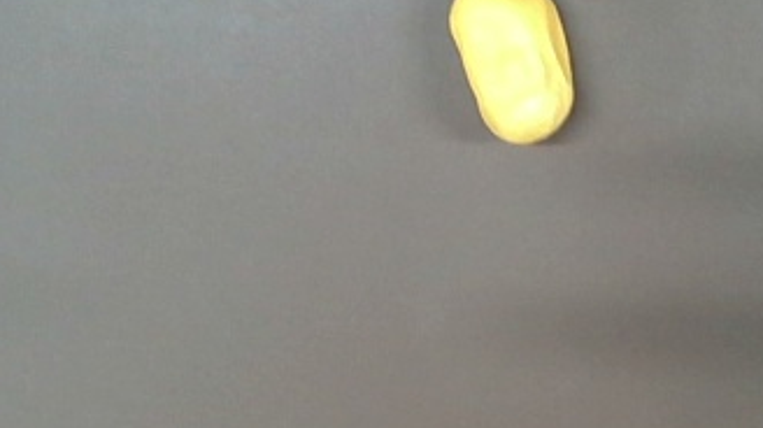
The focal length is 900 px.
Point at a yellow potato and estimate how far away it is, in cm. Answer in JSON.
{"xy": [505, 19], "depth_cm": 44.4}
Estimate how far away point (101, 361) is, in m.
0.568
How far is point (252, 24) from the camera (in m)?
0.510
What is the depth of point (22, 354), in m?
0.570
